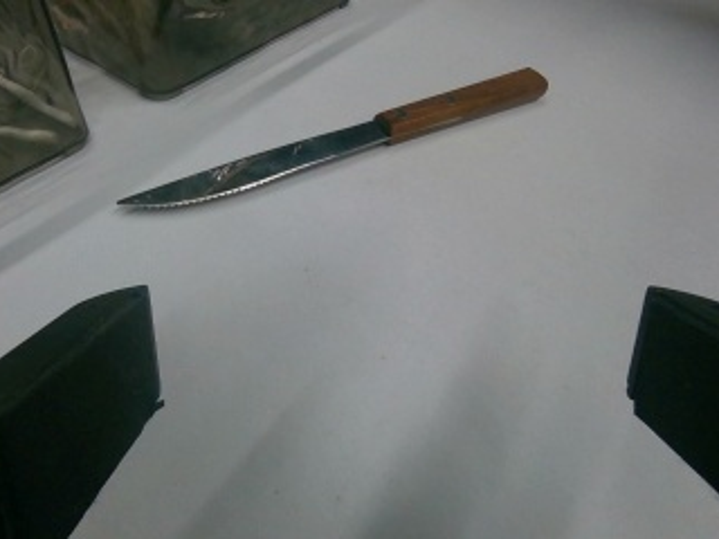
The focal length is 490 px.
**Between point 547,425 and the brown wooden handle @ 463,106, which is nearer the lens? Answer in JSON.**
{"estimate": "point 547,425"}

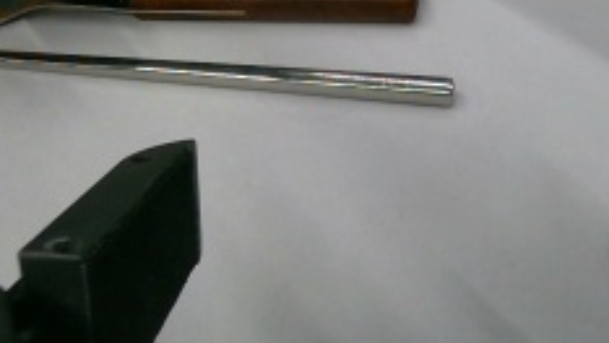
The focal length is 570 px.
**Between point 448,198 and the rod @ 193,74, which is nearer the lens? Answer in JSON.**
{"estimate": "point 448,198"}

